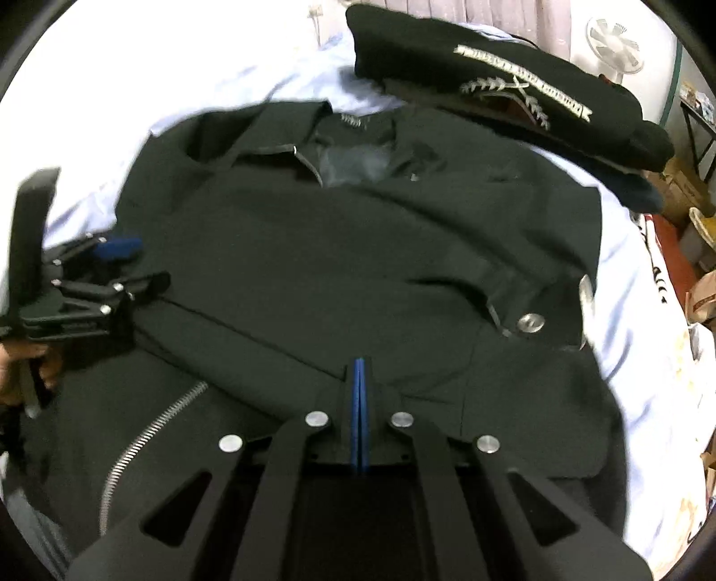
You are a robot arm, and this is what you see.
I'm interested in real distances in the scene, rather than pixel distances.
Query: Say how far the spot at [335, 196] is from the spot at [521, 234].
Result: about 0.134 metres
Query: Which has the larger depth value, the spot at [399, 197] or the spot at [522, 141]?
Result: the spot at [522, 141]
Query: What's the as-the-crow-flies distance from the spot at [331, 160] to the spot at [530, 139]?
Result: about 0.262 metres
